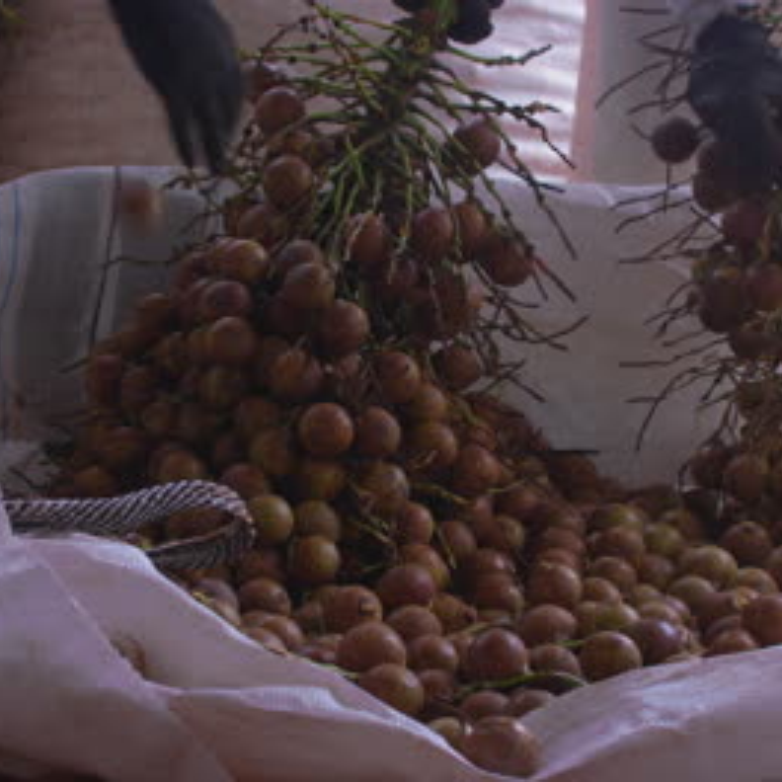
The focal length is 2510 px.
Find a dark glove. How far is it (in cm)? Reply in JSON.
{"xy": [747, 99], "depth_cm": 180.6}
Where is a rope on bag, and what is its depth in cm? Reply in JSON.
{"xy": [146, 516], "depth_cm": 156.6}
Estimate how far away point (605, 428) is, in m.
2.105
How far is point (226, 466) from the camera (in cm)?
176.9
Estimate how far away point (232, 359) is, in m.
1.750
